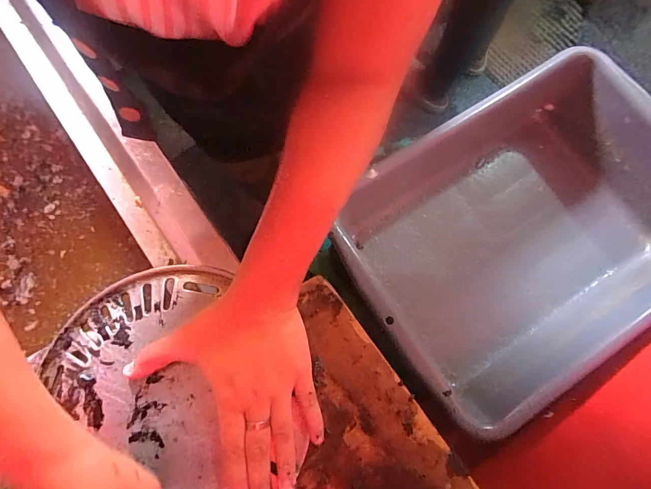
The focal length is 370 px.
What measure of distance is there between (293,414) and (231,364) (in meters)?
0.066

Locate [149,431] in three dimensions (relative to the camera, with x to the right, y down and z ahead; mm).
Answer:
(-139, 149, 302)

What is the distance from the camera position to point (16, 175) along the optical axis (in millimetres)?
494

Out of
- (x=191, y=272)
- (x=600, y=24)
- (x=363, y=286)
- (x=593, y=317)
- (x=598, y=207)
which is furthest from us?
(x=600, y=24)

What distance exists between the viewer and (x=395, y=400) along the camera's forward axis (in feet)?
1.033

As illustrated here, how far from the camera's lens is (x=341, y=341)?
0.329 metres

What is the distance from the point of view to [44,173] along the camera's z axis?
1.625 feet

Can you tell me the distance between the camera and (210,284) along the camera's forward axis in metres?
0.345

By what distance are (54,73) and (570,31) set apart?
2195mm

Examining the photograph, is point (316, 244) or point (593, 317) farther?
point (593, 317)

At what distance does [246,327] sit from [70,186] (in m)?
0.353

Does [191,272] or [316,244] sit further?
[191,272]

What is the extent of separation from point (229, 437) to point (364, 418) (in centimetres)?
10.9

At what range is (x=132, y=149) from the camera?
1.358 ft

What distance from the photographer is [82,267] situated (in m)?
0.459

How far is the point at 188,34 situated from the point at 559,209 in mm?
694

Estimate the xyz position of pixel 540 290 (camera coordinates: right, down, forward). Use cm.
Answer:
(39.5, 8.5, 64.8)

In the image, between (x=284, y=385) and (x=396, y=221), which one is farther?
(x=396, y=221)

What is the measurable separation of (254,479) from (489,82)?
1697mm

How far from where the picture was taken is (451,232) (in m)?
0.668

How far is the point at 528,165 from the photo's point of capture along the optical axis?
2.271 feet

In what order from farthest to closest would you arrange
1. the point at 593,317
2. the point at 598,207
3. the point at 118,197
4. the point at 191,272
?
the point at 598,207
the point at 593,317
the point at 118,197
the point at 191,272

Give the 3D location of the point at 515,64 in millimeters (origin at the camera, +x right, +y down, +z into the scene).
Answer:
(865, -815, 1610)
